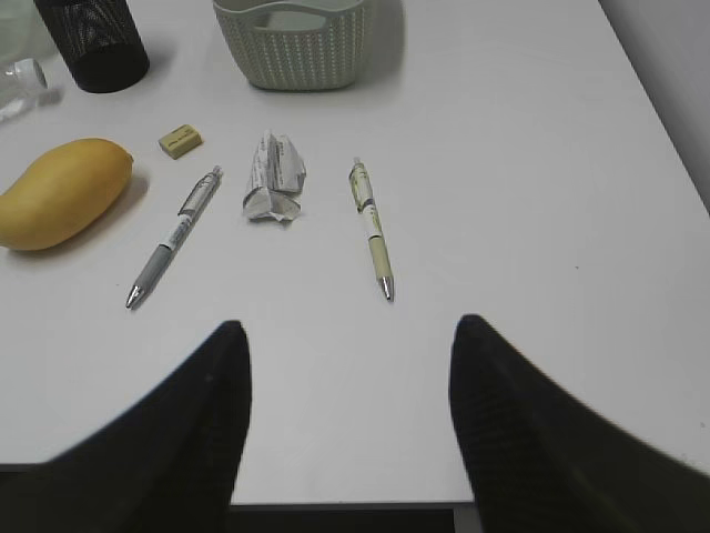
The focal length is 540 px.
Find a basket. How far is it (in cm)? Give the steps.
Location: (304, 44)
Edges: (227, 45), (368, 45)
Span in the image = 368 - 227 = 141 px
Physical span: about 13.0 cm
Depth = focal length * physical span / span in the image = 540 * 13.0 / 141 = 49.8 cm
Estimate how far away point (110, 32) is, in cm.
51.8
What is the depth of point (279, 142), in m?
0.453
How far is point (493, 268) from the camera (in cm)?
40.8
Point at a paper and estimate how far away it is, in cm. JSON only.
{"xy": [277, 177], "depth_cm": 44.3}
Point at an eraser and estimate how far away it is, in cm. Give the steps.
Location: (183, 139)
Edges: (166, 150), (197, 131)
Span in the image = sqrt((197 - 166)^2 + (150 - 131)^2) = 36 px
Physical span: about 3.3 cm
Depth = focal length * physical span / span in the image = 540 * 3.3 / 36 = 49.5 cm
